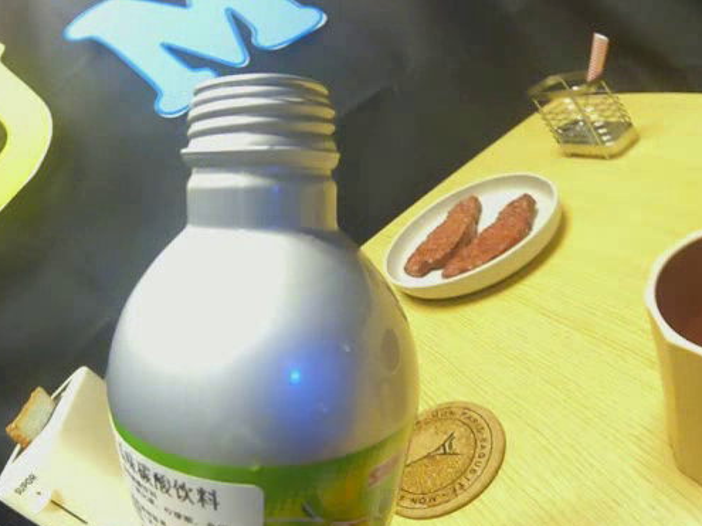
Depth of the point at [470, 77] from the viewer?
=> ~751 millimetres
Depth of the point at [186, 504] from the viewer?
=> ~67 millimetres
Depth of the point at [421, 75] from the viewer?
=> ~724 millimetres
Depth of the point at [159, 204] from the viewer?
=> ~621 millimetres
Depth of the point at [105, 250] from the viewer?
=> ~599 millimetres
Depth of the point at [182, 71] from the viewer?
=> ~604 millimetres
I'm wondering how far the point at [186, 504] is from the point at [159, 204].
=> ~621 millimetres
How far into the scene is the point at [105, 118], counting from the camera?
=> ~577 millimetres
